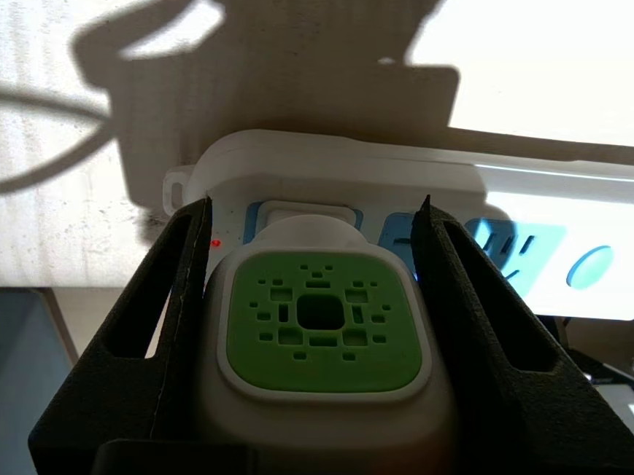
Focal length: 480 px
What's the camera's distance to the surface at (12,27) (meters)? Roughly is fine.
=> Around 0.14 m
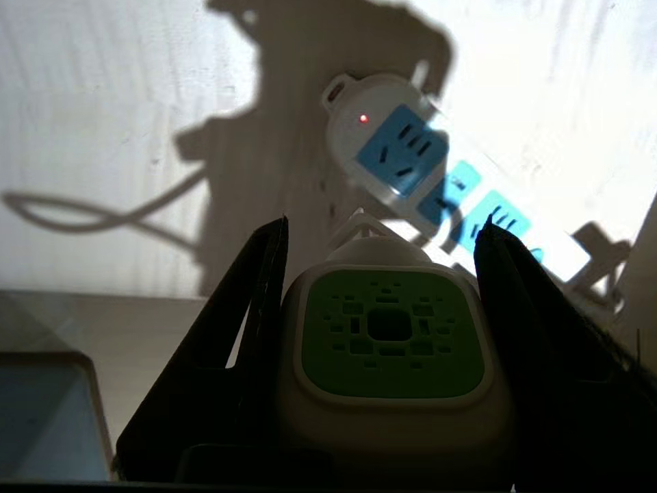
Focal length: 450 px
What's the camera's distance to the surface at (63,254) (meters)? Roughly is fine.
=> Around 0.27 m
